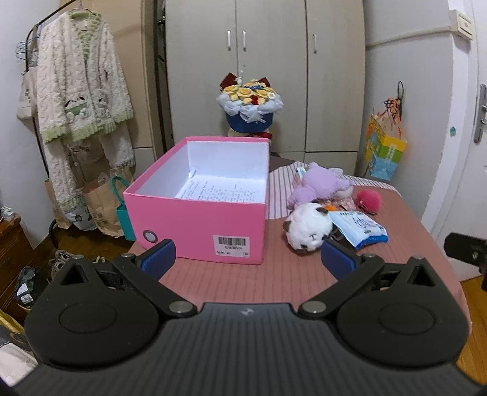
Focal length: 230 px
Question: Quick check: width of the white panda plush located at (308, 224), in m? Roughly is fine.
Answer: 0.07 metres wide.

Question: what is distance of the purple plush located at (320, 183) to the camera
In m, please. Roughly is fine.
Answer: 0.41 metres, roughly.

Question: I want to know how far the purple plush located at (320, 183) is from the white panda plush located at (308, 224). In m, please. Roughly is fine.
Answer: About 0.12 metres apart.

